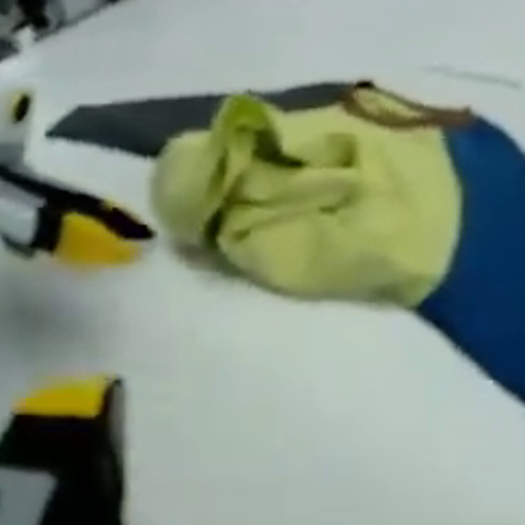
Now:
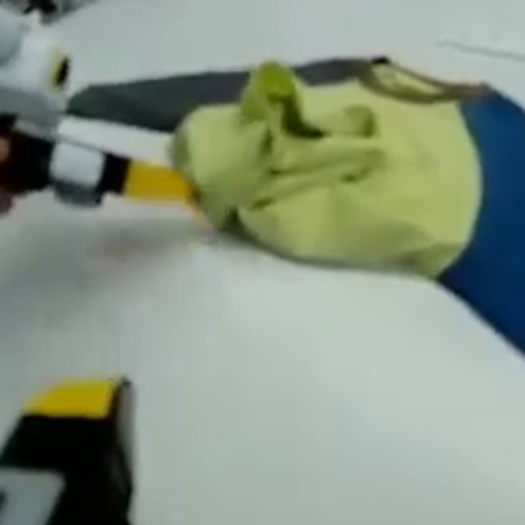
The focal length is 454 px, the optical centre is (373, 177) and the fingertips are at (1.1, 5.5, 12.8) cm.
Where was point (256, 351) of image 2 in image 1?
[236, 380]
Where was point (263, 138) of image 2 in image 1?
[242, 168]
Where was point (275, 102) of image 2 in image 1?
[244, 134]
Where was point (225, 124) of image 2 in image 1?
[203, 153]
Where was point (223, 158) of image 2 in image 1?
[200, 188]
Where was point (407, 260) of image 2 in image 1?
[385, 291]
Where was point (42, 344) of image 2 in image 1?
[29, 369]
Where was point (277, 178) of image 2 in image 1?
[255, 208]
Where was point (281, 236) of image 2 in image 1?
[261, 266]
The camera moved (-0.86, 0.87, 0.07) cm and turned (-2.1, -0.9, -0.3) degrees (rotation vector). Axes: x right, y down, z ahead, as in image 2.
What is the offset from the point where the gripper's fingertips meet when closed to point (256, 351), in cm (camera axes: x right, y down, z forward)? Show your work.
Match in image 1: (236, 380)
Lens distortion: too large to triangulate
Estimated depth ~ 22.3 cm
Right of the camera ~ -6.2 cm
Down from the camera ~ 9.2 cm
From the fingertips = (right, down, depth) - fingertips = (-6.2, 9.2, 22.3) - (1.1, 5.5, 12.8) = (-7.3, 3.7, 9.5) cm
Between the fingers? no
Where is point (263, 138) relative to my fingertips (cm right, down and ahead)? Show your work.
Match in image 1: (242, 168)
Lens distortion: small
With the camera's turn undone = (242, 168) rotated by (2.1, 0.9, 0.3) degrees = (250, 151)
Disparity in x = 250 - 263 = -13 px
Pixels from centre = 250 - 373 = -123 px
Depth = (focal length * move right - pixels from centre * move ahead) / disparity = (454 * (-0.86) - (-123) * 0.07) / (-13) = (-390.44 - (-8.61)) / (-13) = -381.83 / (-13) = 29.4 cm
Right of the camera ~ -7.3 cm
Down from the camera ~ -2.6 cm
From the fingertips = (right, down, depth) - fingertips = (-7.3, -2.6, 29.4) - (1.1, 5.5, 12.8) = (-8.4, -8.1, 16.6) cm
Between the fingers? no
